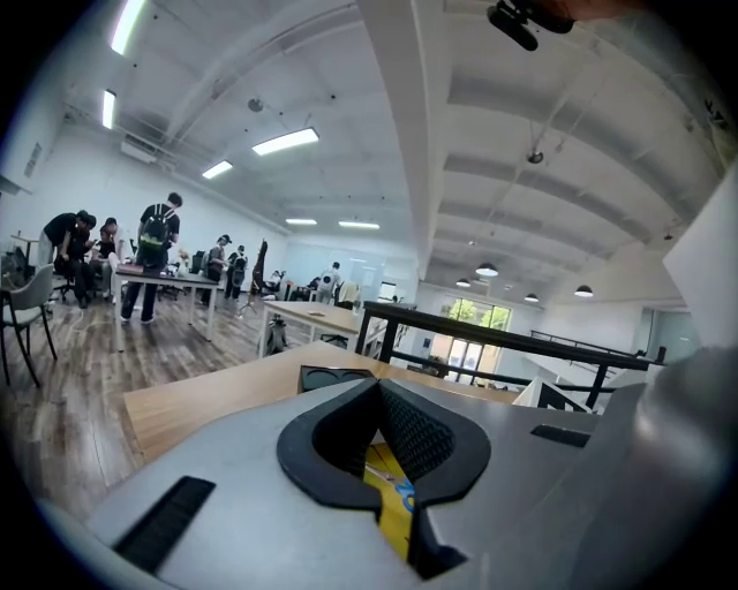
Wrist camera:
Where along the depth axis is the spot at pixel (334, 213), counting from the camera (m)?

5.54 metres.

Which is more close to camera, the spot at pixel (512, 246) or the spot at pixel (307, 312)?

The spot at pixel (307, 312).

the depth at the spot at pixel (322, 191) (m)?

4.33 metres.

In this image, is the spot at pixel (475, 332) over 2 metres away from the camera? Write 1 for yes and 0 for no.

0

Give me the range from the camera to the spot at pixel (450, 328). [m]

0.78 metres.

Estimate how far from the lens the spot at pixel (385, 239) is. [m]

5.38 metres.

